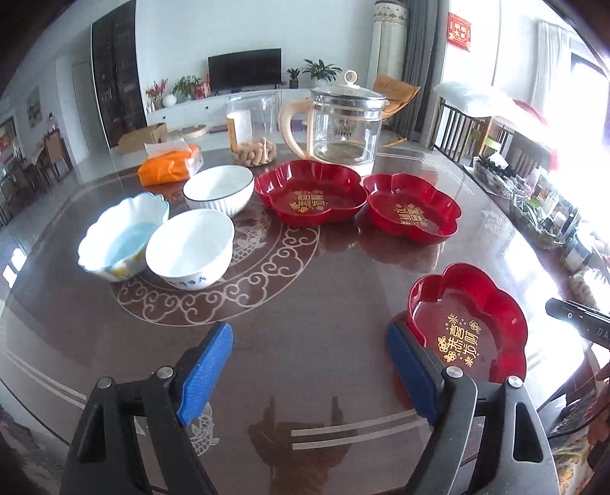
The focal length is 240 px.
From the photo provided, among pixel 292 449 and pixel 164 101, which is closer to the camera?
pixel 292 449

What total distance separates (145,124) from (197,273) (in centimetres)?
331.2

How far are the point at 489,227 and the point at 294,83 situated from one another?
2.76 meters

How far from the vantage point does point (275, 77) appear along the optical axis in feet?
6.88

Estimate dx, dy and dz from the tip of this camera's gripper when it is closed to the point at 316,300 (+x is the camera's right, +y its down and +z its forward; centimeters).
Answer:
(0.9, 0.9, 13.2)

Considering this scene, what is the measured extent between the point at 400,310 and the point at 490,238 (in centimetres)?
28.5

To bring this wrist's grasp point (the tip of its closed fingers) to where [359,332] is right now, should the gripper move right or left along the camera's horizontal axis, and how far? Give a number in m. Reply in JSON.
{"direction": "right", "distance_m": 0.054}

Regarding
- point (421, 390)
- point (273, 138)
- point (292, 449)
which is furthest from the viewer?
point (273, 138)

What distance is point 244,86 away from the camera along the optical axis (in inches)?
83.89

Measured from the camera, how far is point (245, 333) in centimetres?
23.3

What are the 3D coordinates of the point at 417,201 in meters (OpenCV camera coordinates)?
(0.207, -0.114, 0.401)

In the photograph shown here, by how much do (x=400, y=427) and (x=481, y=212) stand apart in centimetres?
47.1

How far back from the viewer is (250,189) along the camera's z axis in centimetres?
32.5

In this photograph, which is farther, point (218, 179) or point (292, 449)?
point (218, 179)

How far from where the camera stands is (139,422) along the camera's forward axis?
0.15 m

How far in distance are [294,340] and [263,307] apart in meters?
0.05

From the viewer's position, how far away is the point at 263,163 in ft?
1.58

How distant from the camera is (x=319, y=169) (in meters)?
0.41

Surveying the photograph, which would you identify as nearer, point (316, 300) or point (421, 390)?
point (421, 390)

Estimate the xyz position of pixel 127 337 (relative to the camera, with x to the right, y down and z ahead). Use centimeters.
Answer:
(-21.9, 9.1, 21.2)

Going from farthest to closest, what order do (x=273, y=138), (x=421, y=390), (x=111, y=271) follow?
(x=273, y=138)
(x=111, y=271)
(x=421, y=390)

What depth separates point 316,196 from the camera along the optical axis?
1.293 ft

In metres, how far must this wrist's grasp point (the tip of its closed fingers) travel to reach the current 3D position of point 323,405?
0.11

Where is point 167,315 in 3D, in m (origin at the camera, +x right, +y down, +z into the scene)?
(-0.168, 0.064, 0.239)

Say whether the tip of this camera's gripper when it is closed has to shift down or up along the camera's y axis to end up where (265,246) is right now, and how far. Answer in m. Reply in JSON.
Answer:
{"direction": "up", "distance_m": 0.056}

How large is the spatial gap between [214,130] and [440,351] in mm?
2905

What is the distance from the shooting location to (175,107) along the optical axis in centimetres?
204.6
